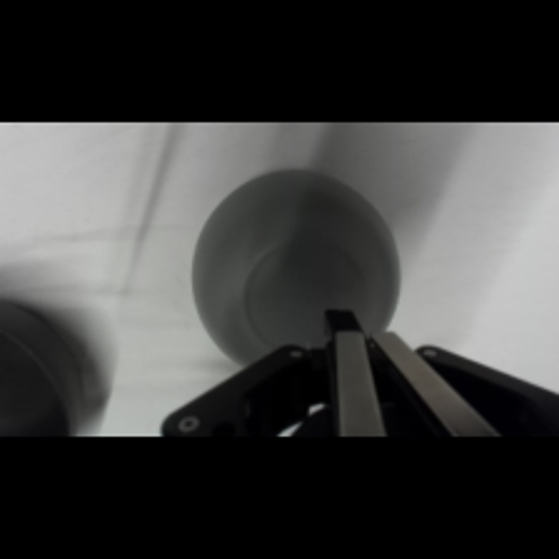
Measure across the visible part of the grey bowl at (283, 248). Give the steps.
True size ~ 14.3 cm
Opposite edges: (193, 284), (390, 236)
Apparent size = sqrt((390 - 193)**2 + (284 - 236)**2) = 203 px
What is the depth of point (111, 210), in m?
0.232
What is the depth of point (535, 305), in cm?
28.3
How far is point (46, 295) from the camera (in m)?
0.243
